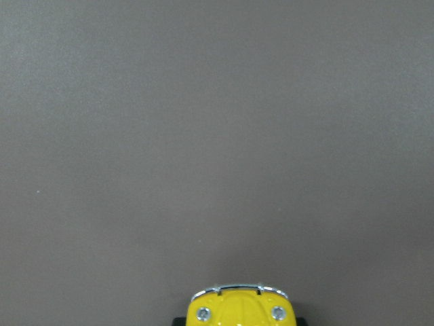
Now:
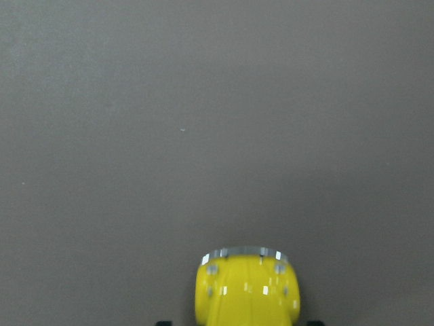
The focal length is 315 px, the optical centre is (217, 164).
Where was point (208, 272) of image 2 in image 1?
moved
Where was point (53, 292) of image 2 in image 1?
out of view
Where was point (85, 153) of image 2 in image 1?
out of view
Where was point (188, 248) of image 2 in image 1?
out of view
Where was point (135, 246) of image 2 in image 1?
out of view
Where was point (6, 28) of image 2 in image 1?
[1, 290]
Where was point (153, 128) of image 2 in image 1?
out of view
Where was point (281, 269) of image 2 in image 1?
moved
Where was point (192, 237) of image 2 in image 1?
out of view
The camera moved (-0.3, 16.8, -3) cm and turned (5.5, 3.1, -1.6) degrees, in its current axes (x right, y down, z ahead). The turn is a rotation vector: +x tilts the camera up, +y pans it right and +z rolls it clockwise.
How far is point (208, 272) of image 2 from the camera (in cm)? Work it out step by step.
Match in image 1: it moved, so can't triangulate
Depth: about 14.7 cm
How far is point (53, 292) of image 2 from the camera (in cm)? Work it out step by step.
Match in image 1: out of view, so can't triangulate
Depth: about 16.3 cm
